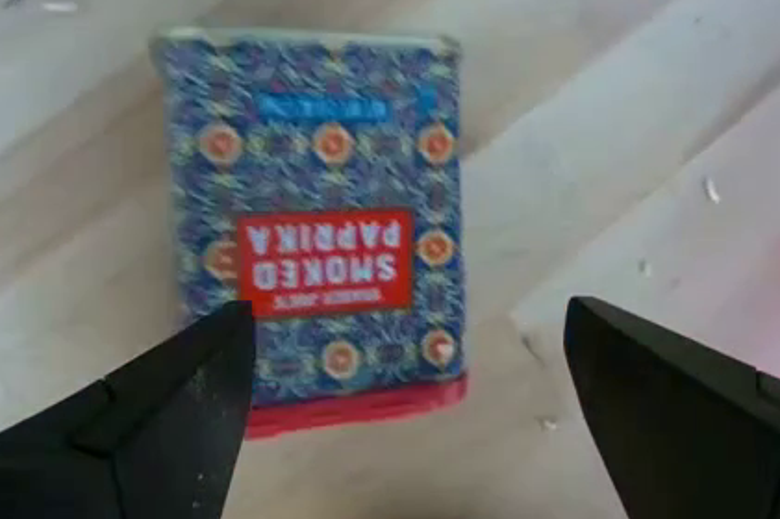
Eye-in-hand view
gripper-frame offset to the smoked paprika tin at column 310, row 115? 24mm left; 34mm up; 30mm forward.
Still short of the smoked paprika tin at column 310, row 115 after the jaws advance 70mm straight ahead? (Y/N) N.
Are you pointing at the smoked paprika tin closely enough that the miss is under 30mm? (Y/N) N.
